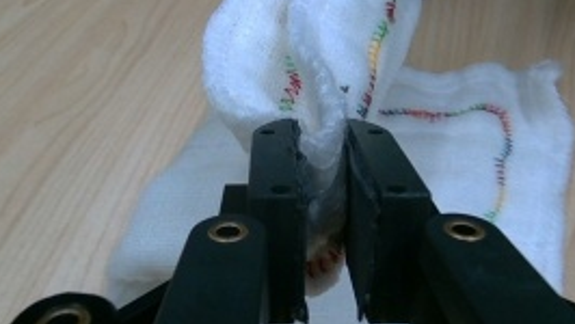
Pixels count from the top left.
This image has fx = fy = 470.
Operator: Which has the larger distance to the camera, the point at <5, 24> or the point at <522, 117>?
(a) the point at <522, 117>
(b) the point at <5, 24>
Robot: b
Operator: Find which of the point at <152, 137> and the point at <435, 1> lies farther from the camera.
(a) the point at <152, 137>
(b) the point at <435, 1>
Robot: b
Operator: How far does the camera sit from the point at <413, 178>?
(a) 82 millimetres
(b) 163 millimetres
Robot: a
